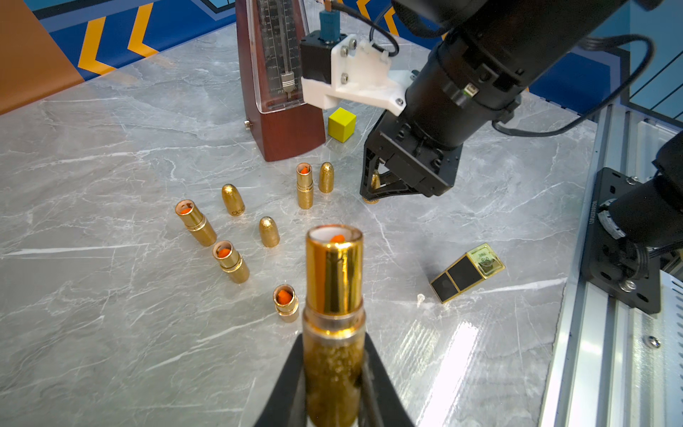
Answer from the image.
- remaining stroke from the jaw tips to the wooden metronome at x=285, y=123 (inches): 9.7
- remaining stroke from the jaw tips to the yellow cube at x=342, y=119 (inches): 11.6
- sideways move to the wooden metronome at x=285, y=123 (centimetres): 5.9 to the left
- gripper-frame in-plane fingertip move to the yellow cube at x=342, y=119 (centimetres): 1.2 to the right, 4.1 up
